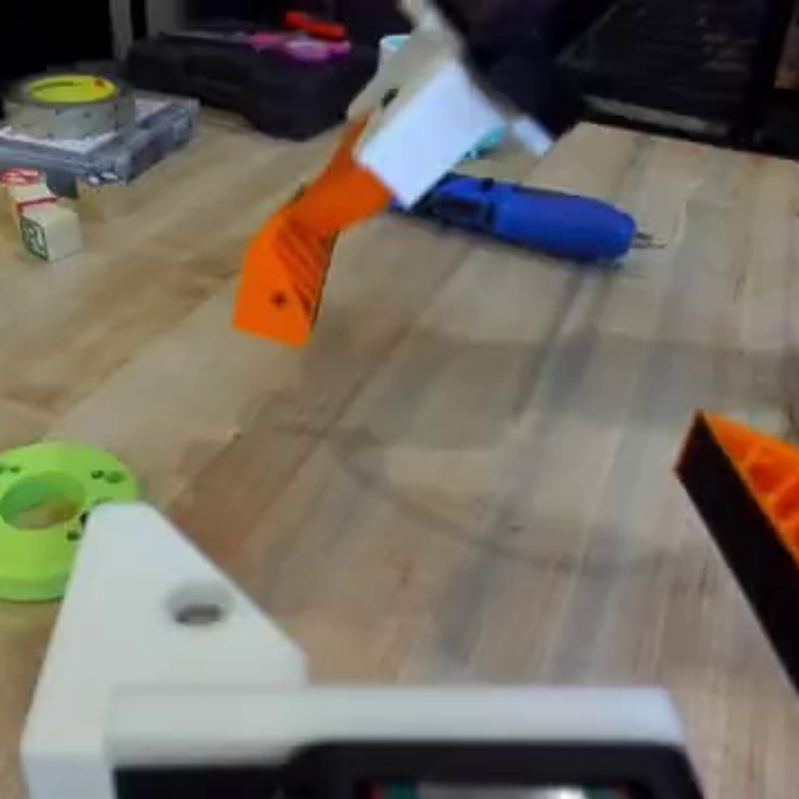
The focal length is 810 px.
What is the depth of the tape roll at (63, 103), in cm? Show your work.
Physical size ≈ 10.9 cm
Edge pixels: (5, 105), (134, 105)
Size in pixels = 134 − 5 = 129 px
Distance = focal length × physical size ÷ size in pixels = 810 × 10.9 ÷ 129 = 68.4 cm
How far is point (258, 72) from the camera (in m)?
0.794
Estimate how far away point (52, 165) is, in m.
0.676
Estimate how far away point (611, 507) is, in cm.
41.3
